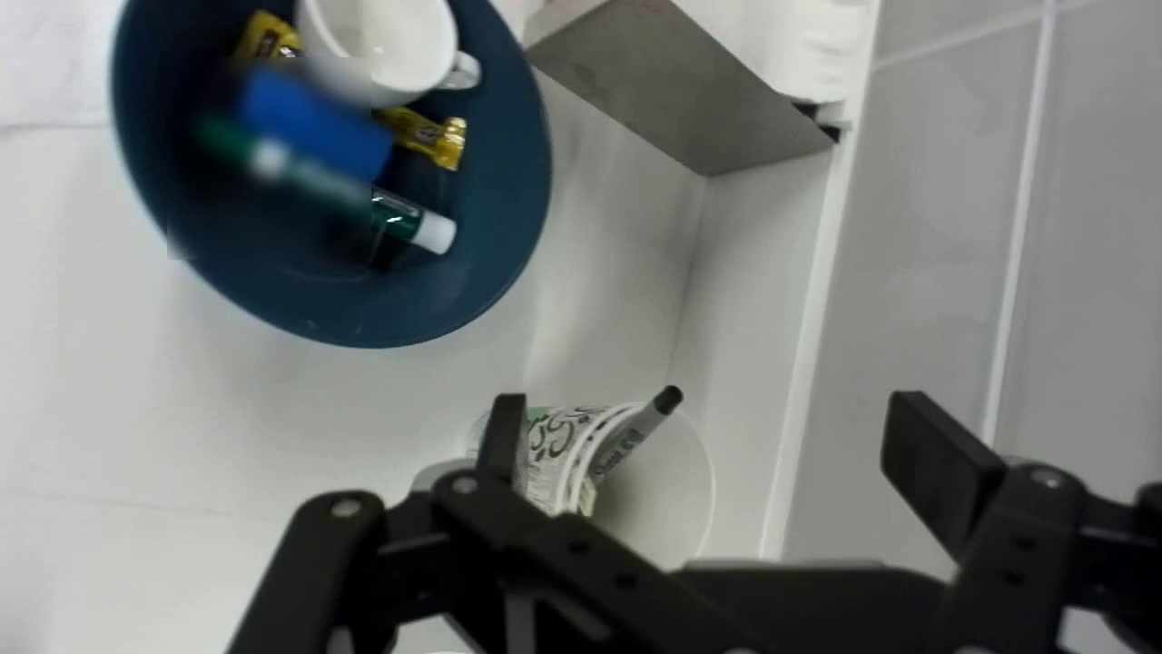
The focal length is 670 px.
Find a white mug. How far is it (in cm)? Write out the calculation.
Location: (381, 55)
Edge pixels: (304, 54), (468, 54)
Apparent span = 468 - 304 = 164 px
Actual span ≈ 6.9 cm
Depth = focal length × actual span / apparent span = 670 × 6.9 / 164 = 28.2 cm
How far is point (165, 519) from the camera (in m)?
0.283
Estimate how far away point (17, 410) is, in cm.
25.2
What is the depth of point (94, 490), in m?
0.267
